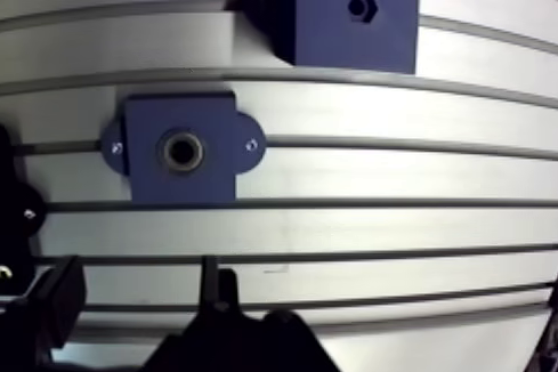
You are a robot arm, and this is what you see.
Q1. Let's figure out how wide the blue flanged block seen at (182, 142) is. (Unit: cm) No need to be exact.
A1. ~8 cm

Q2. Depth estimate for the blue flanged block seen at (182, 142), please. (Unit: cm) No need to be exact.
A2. ~29 cm

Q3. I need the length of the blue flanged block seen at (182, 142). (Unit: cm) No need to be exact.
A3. ~12 cm

